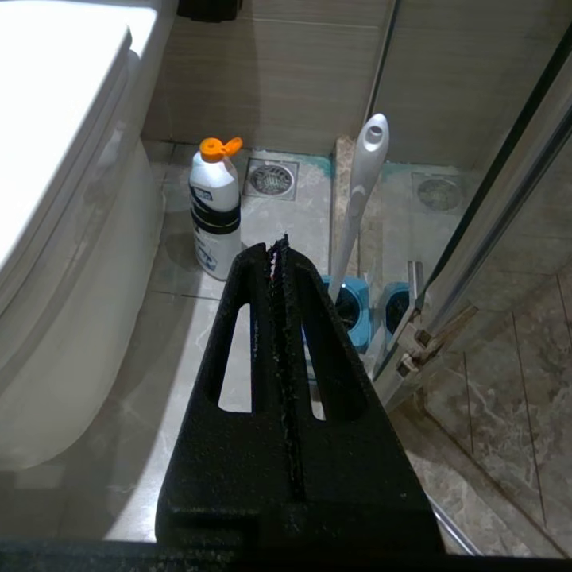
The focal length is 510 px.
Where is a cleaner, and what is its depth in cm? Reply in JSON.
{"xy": [215, 209], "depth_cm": 70.1}
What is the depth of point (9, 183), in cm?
37.9
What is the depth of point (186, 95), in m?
0.943
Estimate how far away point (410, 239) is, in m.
0.477
